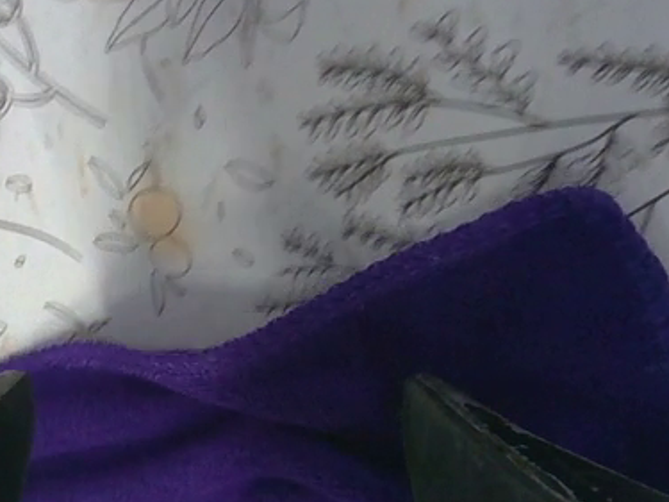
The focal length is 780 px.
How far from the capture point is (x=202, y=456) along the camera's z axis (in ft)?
0.57

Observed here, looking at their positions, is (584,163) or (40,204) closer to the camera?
(584,163)

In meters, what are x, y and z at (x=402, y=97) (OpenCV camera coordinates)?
(0.011, -0.027, 0.140)

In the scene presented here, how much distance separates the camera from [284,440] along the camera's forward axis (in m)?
0.17

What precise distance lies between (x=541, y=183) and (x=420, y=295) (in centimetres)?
2.9

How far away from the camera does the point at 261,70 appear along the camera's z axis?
145mm

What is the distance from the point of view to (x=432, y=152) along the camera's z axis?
0.464 ft

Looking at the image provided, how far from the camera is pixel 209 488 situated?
0.18 m

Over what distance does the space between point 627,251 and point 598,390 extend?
2.6cm

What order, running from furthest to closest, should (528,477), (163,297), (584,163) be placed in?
(163,297)
(584,163)
(528,477)

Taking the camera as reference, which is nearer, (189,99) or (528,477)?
(528,477)

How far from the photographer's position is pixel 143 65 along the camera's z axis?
5.96 inches

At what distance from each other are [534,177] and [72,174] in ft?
0.31

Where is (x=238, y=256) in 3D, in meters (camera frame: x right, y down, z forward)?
(-0.020, 0.001, 0.160)

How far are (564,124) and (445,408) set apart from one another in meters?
0.05

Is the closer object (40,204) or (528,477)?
(528,477)

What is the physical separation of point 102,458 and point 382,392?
76 millimetres

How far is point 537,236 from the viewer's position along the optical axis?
13.8 centimetres

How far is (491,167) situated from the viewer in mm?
139

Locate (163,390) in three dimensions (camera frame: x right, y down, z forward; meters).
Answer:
(-0.039, 0.032, 0.173)

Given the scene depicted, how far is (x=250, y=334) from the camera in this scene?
164 millimetres

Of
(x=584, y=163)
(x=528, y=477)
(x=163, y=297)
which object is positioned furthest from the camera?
(x=163, y=297)

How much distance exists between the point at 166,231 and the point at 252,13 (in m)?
0.05
